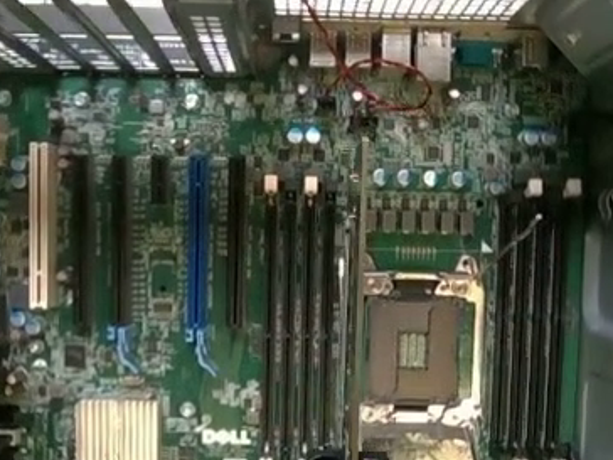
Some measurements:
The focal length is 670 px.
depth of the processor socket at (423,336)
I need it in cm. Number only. 36
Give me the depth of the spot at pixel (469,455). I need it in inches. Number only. 14
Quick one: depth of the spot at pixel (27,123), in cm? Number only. 35
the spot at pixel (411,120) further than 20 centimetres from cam yes
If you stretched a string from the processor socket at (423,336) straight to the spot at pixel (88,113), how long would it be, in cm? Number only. 21
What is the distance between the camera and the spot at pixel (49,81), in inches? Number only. 14
